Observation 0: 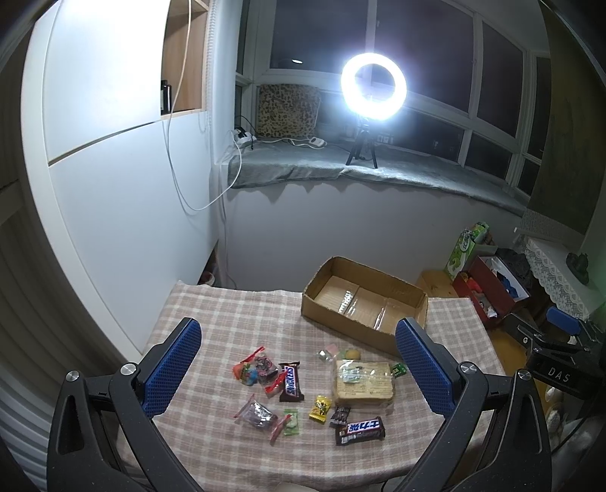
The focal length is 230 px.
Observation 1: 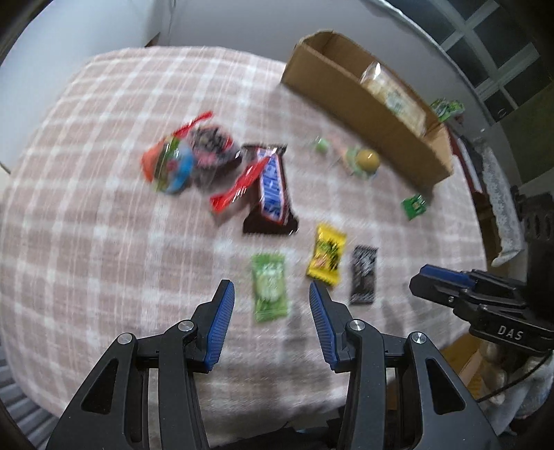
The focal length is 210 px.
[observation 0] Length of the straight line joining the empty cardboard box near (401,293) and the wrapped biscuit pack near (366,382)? 25.9 centimeters
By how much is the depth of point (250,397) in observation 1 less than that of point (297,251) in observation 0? 86.5 centimeters
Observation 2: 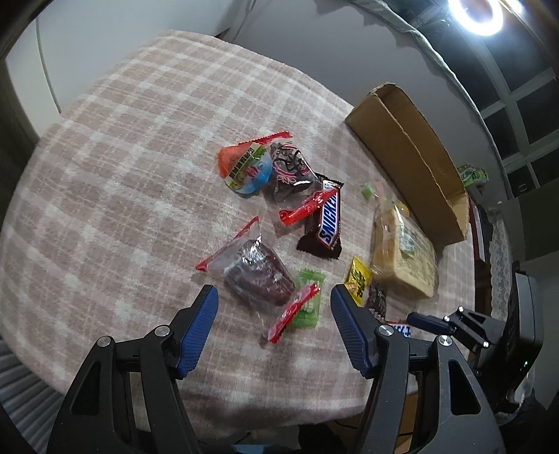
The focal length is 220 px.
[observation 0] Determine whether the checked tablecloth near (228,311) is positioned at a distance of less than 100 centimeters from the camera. yep
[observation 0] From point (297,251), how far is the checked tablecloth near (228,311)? 53.5 centimeters
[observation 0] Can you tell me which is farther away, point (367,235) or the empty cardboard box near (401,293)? point (367,235)
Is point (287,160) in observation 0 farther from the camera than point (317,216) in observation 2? yep
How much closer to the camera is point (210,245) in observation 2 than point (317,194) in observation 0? 68.2 centimeters
